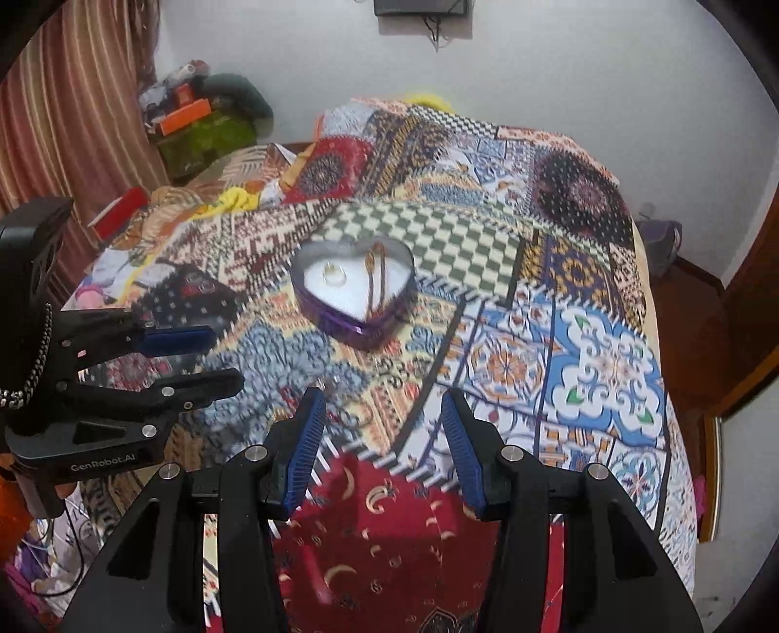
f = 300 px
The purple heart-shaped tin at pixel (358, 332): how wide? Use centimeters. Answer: 9.2 centimeters
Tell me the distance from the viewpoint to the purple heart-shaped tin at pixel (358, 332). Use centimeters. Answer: 20.7 centimeters
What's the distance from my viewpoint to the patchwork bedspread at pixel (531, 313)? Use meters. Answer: 0.241 meters
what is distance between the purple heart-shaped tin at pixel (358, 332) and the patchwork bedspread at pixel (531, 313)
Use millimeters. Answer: 152 millimeters
